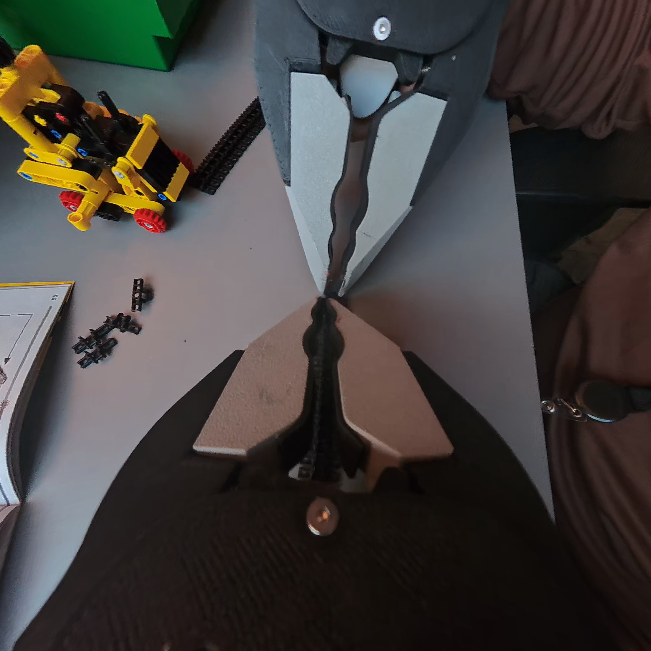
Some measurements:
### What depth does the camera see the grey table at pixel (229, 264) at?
~177 mm.

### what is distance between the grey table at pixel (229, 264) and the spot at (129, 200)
~73 mm.

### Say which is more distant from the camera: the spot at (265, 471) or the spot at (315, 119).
The spot at (315, 119).

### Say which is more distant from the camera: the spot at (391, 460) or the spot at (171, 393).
The spot at (171, 393).

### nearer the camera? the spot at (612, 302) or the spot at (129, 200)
The spot at (129, 200).

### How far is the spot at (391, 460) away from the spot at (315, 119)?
~129 mm.

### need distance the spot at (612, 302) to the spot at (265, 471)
~303 mm.

